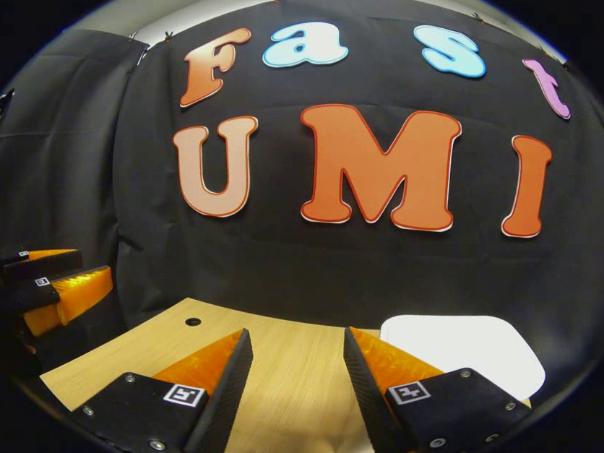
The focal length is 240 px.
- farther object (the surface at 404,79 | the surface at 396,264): the surface at 396,264
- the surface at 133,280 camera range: 0.677 m
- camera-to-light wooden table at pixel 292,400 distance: 0.365 m
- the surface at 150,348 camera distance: 0.455 m
